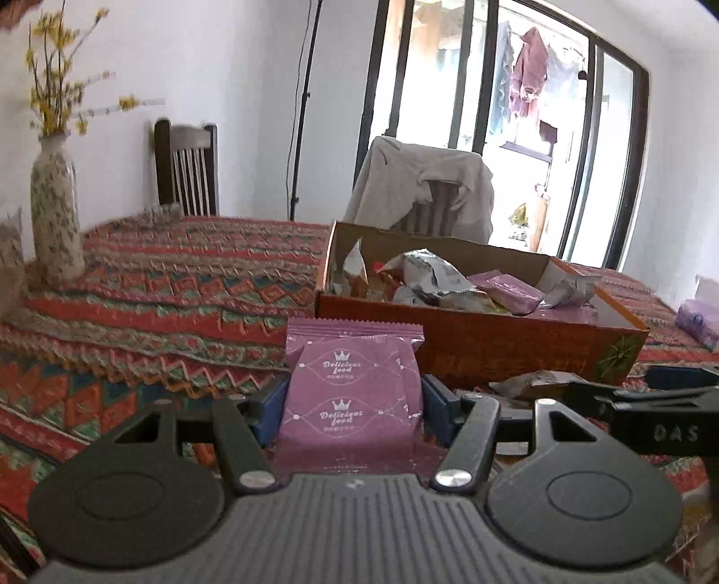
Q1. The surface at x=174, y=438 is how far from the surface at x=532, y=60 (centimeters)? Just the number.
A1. 322.6

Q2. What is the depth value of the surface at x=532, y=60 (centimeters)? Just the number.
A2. 201.7

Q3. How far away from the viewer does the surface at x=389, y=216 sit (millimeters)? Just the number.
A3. 1203

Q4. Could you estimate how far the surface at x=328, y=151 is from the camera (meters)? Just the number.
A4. 1.761

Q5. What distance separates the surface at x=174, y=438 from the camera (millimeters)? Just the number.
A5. 71

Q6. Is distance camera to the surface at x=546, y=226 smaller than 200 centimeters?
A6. nope

